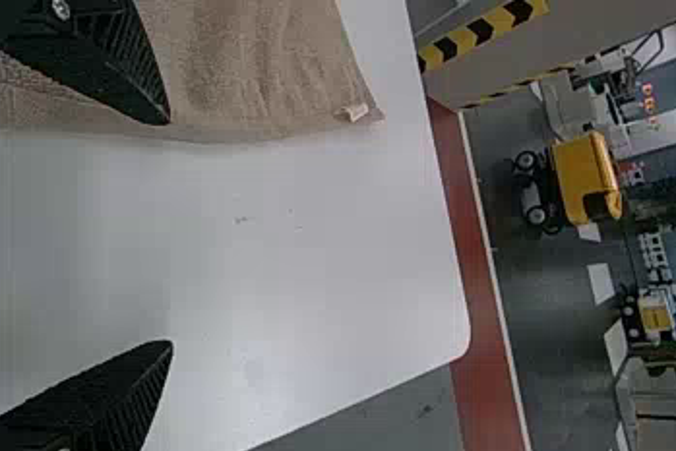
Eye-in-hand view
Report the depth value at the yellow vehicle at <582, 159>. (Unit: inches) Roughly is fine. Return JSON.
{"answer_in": 140}

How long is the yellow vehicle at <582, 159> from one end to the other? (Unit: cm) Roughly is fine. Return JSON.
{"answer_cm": 71}

